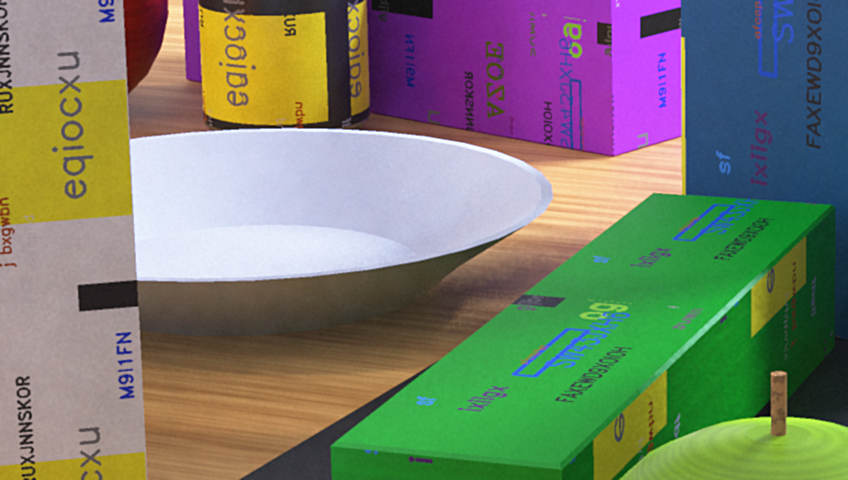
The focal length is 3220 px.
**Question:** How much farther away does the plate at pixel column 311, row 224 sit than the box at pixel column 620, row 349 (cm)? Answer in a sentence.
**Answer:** From the camera, the plate at pixel column 311, row 224 is more distant than the box at pixel column 620, row 349 by 23.5 centimeters.

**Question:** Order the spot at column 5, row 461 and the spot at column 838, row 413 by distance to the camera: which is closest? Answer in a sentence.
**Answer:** Between the spot at column 5, row 461 and the spot at column 838, row 413, the one that comes first in depth is the spot at column 5, row 461.

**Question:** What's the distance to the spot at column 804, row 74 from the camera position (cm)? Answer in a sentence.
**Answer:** The distance from the camera to the spot at column 804, row 74 is 78.4 centimeters.

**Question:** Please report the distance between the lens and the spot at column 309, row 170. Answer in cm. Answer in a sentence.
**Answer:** The camera's distance to the spot at column 309, row 170 comes out to 91.5 centimeters.

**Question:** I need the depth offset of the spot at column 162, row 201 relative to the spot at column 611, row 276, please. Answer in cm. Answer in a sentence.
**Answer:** The additional distance from the camera to the spot at column 162, row 201, beyond the spot at column 611, row 276, is 18.7 centimeters.

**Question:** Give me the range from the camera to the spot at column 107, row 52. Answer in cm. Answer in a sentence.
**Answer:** The spot at column 107, row 52 appears at a camera distance of 53.8 centimeters.

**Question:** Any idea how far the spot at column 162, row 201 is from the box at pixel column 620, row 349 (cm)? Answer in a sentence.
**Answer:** The spot at column 162, row 201 and the box at pixel column 620, row 349 are 26.9 centimeters apart.

